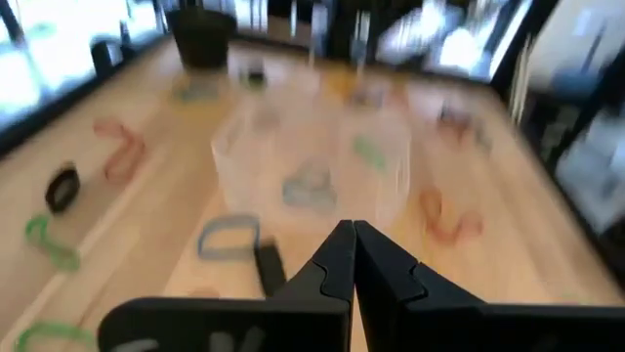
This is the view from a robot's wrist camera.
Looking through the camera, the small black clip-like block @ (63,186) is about 32.4 cm away.
